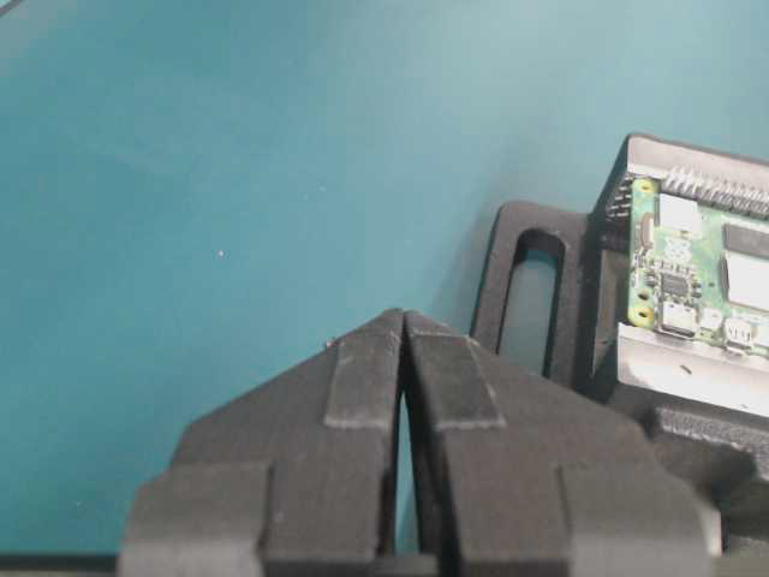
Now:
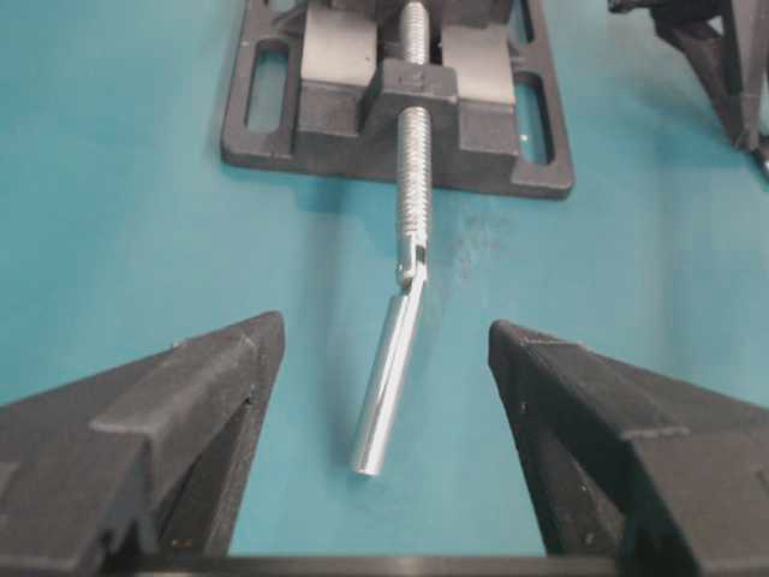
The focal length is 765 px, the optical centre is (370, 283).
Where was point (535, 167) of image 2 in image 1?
out of view
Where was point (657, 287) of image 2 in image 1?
out of view
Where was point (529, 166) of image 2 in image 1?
out of view
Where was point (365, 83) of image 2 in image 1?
out of view
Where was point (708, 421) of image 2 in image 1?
on the gripper
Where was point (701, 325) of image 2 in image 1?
out of view
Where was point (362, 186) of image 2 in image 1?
out of view
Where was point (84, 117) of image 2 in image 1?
out of view
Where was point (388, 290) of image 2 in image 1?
out of view
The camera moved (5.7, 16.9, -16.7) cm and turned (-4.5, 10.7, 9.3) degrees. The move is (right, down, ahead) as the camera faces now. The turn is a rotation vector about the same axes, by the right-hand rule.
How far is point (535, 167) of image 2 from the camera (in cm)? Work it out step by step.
Same point in image 1: out of view, so can't triangulate
Estimated depth ≈ 36.7 cm
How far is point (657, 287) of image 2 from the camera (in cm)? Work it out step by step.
Same point in image 1: out of view, so can't triangulate
Estimated depth ≈ 34.9 cm
